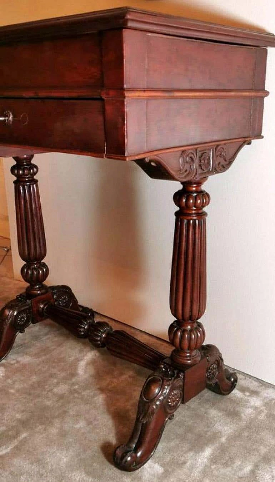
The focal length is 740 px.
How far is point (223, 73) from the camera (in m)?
1.318
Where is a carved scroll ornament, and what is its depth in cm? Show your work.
Position in the image: (192, 161)
Edge pixels: (144, 170), (250, 142)
Size in pixels = sqrt((250 - 144)^2 + (170 - 142)^2) = 110 px
True size ≈ 19.4 cm
Depth = focal length * true size / size in pixels = 740 * 19.4 / 110 = 130.5 cm
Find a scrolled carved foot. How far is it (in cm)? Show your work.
Position in the image: (151, 417)
Edge pixels: (126, 470), (173, 368)
Size in pixels = sqrt((173 - 126)^2 + (470 - 368)^2) = 112 px
True size ≈ 21.0 cm
Depth = focal length * true size / size in pixels = 740 * 21.0 / 112 = 138.8 cm
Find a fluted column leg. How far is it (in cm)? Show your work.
Position in the image: (188, 274)
Edge pixels: (185, 365), (192, 181)
Size in pixels = sqrt((192 - 185)^2 + (365 - 181)^2) = 184 px
True size ≈ 35.5 cm
Depth = focal length * true size / size in pixels = 740 * 35.5 / 184 = 142.8 cm
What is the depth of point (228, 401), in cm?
157.4
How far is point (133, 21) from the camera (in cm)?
111.1
